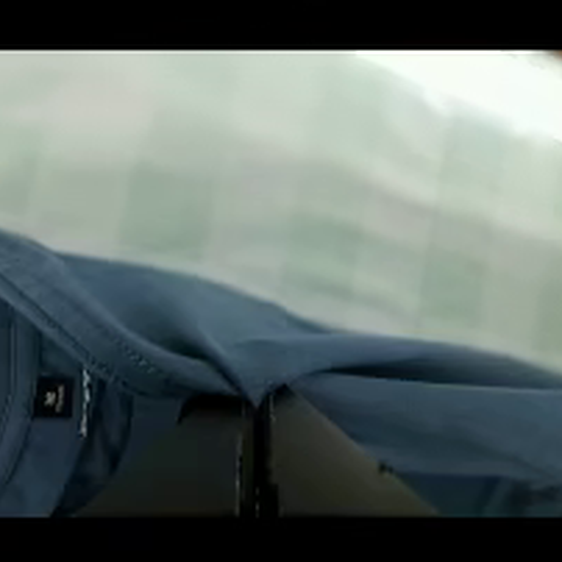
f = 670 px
The depth at pixel (440, 296) is 347 mm.
The depth at pixel (257, 146) is 316 mm.
Pixel (541, 243) has a depth from the camera of 374 mm.
Pixel (276, 279) lies at roughly 313 mm from the camera.
From the viewpoint of this photo, pixel (162, 143) is 300 mm away.
distance from pixel (257, 146) to pixel (399, 196) is roughly 79 mm
The distance of pixel (541, 243) from pixel (276, 279) is about 159 mm.
Looking through the camera, pixel (268, 187) is about 316 mm away.
